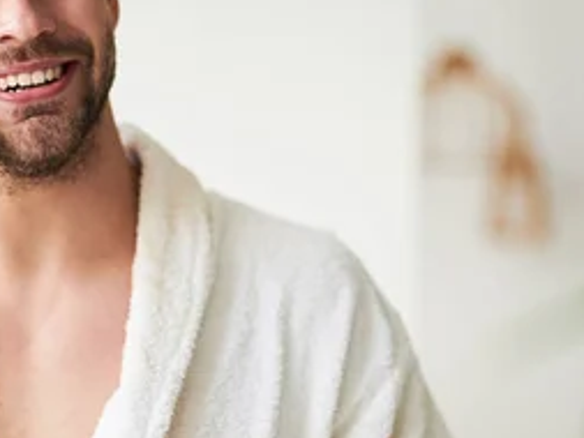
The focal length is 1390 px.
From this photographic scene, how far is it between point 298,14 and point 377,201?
0.97 feet

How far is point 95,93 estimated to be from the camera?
1.18 meters

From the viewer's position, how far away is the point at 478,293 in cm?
359

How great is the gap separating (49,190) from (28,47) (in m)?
0.15

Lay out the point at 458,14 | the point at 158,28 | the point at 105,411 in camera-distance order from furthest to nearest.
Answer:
the point at 458,14, the point at 158,28, the point at 105,411

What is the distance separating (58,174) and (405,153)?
2.96 feet

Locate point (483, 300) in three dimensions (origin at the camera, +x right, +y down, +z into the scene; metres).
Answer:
(0.49, 0.21, 3.59)

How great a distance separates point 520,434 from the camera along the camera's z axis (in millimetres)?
3588

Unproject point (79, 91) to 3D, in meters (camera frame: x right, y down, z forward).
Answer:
(-0.18, -0.11, 1.17)

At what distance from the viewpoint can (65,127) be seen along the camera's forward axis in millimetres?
1174

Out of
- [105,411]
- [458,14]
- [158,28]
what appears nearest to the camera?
[105,411]

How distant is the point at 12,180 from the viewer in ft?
3.93

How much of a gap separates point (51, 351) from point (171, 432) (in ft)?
0.43

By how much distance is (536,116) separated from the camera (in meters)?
3.58

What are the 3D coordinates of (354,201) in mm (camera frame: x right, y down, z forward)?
(90, -25, 2046)

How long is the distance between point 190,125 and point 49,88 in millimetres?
795

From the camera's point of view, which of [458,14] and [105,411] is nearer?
[105,411]

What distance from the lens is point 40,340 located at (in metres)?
1.19

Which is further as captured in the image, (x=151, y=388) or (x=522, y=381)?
(x=522, y=381)

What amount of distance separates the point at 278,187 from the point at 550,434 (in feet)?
6.03

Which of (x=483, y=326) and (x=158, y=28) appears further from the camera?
(x=483, y=326)

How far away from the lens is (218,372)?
117 centimetres

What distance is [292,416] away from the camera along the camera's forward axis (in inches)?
46.4
